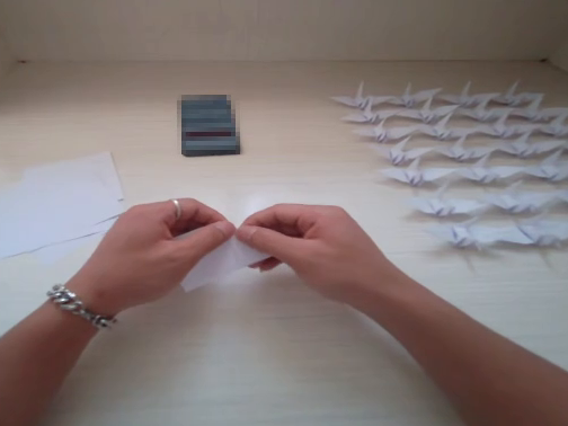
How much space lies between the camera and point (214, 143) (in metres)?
0.424

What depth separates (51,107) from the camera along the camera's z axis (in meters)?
0.457

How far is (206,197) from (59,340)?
0.204 metres

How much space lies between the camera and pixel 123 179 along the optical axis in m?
0.373

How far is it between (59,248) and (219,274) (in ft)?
0.527

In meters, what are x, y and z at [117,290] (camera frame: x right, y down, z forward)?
(-0.102, 0.061, 0.218)

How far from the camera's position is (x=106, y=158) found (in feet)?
1.274

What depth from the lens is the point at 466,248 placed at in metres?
0.376

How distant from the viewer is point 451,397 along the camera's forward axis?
262mm

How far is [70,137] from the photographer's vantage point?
40.5 cm

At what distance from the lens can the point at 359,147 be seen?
1.468 feet

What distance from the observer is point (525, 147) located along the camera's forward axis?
470 mm

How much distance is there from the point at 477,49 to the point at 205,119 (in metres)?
0.550

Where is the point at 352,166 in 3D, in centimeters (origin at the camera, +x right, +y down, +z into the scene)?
(7.6, -7.5, 42.2)

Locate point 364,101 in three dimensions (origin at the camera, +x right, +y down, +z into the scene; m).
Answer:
(0.114, -0.217, 0.506)

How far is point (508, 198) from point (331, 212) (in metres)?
0.243
